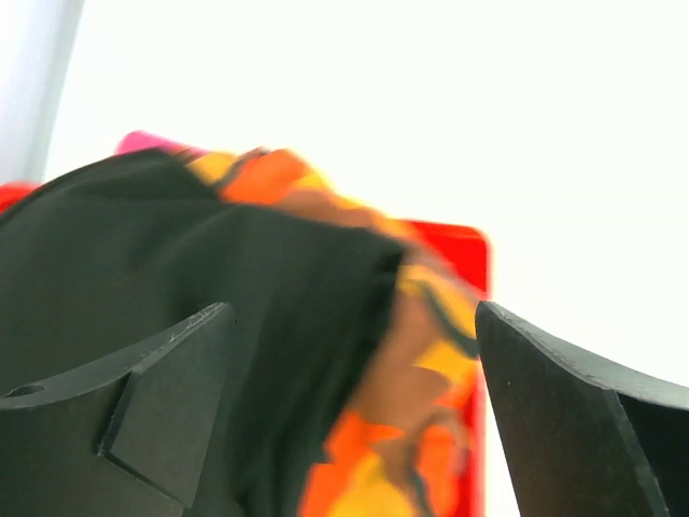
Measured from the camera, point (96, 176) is 9 inches away.
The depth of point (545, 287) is 17 inches.
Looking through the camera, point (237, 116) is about 18 inches away.
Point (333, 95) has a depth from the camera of 18 inches.
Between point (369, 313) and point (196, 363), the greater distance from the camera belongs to point (369, 313).
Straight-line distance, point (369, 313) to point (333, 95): 14 inches.
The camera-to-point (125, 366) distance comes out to 3 inches.
